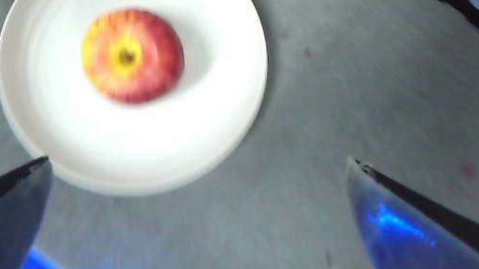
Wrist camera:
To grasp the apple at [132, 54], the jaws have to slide left.
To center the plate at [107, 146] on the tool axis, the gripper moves 0.077 metres left and 0.089 metres down.
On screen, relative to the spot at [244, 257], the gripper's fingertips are higher.
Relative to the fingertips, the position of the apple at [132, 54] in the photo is higher.
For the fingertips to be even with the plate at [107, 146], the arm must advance 0.173 metres.
